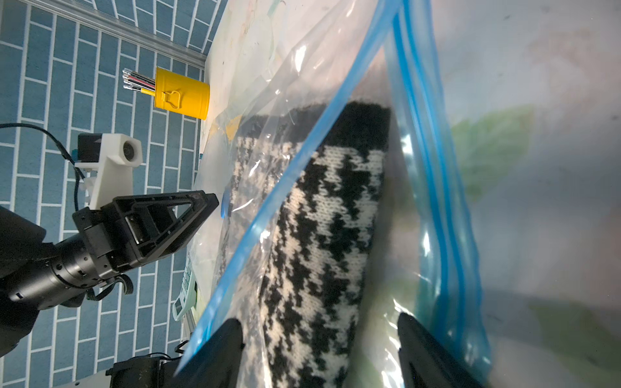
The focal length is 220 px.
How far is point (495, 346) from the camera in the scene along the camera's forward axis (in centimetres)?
7.7

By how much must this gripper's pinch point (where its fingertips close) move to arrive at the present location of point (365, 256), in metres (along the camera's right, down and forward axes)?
(0.025, -0.026, 0.006)

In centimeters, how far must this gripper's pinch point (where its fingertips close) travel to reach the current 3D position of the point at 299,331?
1.2

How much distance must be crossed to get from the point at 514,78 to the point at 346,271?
92 mm

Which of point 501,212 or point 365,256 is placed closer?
point 501,212

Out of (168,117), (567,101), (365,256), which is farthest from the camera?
(168,117)

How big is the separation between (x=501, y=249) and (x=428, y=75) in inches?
2.97

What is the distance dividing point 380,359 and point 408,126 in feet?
0.369

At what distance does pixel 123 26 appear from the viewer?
23.37 inches

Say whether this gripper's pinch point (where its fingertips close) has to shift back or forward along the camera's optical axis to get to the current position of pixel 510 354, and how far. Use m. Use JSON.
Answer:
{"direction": "back", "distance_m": 0.021}

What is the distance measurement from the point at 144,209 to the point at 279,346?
184 millimetres

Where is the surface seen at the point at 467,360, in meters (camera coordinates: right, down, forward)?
(0.060, 0.058, 0.084)

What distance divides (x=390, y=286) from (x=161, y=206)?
0.226 metres

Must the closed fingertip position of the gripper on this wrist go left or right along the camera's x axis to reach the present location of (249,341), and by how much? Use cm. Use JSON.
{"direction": "left", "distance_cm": 4.4}

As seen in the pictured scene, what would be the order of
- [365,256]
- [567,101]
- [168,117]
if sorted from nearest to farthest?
[567,101], [365,256], [168,117]

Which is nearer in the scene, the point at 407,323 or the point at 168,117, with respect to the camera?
the point at 407,323

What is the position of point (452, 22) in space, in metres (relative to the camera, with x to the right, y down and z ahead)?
(0.061, -0.072, 0.094)

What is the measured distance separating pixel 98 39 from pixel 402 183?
869mm

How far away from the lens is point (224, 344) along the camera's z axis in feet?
0.255

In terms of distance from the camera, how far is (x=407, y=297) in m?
0.104

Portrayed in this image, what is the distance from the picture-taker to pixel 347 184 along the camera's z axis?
0.094m

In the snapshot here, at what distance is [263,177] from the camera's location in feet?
0.589

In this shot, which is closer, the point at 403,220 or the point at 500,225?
the point at 500,225

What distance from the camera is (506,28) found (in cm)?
7.9

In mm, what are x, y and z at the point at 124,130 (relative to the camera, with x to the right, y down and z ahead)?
(-530, -183, 619)

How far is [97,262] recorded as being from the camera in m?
0.186

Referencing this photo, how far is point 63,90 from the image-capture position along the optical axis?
0.551 m
